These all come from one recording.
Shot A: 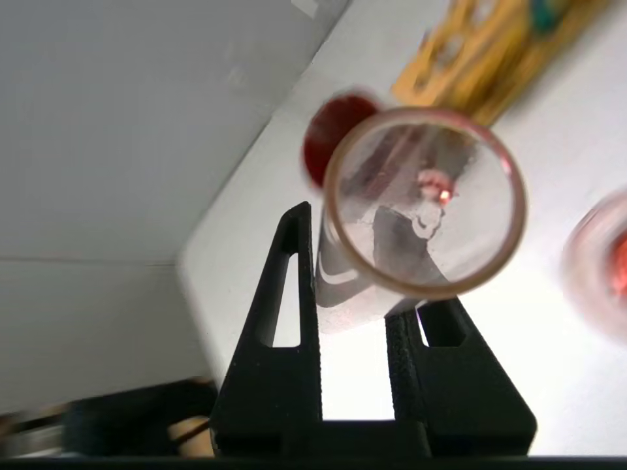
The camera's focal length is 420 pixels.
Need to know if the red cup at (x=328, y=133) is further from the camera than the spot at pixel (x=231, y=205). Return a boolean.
false
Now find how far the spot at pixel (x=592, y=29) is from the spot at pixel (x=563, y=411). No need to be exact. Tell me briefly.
26 cm
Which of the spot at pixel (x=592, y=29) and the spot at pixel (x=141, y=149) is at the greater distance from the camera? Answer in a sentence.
The spot at pixel (x=141, y=149) lies farther out.
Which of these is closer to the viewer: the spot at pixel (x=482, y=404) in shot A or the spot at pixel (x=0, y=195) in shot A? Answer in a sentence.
That's the spot at pixel (x=482, y=404) in shot A.
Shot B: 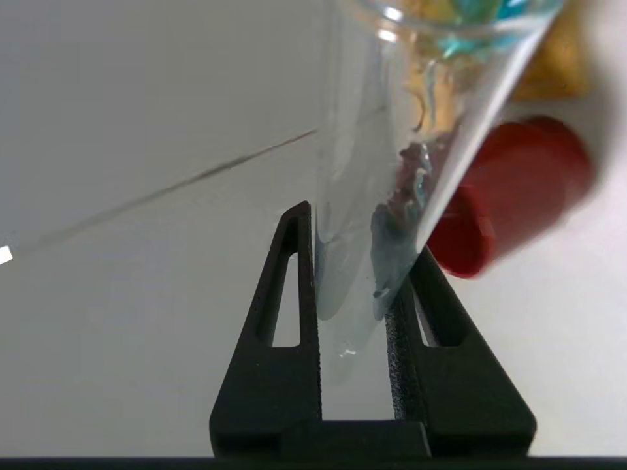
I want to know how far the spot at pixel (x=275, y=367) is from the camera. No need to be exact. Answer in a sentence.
The depth is 8 cm.
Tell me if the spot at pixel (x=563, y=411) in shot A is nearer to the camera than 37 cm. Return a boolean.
true
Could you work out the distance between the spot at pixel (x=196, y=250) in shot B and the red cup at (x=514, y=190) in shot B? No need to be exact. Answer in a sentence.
The distance is about 28 cm.
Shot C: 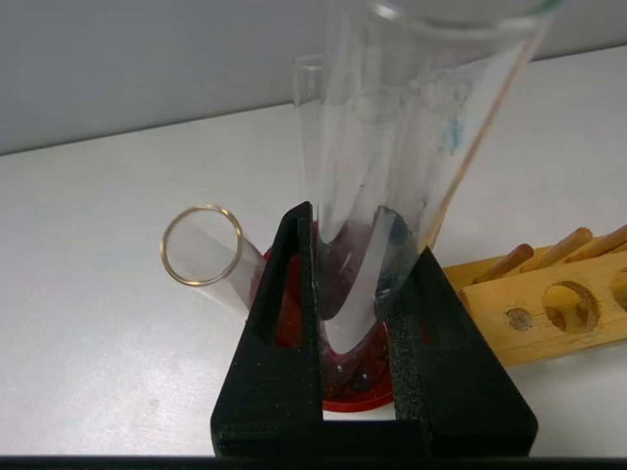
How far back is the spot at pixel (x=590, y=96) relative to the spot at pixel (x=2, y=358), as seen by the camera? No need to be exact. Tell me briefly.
Looks like 7 cm.
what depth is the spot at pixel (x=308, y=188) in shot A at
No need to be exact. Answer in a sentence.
The depth is 46 cm.
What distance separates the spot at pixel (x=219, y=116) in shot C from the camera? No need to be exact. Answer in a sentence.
It's roughly 33 cm from the lens.
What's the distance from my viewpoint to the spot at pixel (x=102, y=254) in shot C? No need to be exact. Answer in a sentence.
Its depth is about 28 cm.
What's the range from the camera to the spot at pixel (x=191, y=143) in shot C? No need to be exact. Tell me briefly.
32 cm, roughly.
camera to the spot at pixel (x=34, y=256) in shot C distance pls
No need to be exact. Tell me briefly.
29 cm.
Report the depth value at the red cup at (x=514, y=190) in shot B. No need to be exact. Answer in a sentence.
I'd estimate 23 cm.
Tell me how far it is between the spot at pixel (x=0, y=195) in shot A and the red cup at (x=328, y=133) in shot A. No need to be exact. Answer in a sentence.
I get 36 cm.
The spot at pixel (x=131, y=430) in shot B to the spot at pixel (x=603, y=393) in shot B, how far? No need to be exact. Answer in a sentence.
The distance is about 43 cm.
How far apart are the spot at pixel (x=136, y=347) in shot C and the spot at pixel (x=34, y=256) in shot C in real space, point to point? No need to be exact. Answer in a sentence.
I'd say 10 cm.
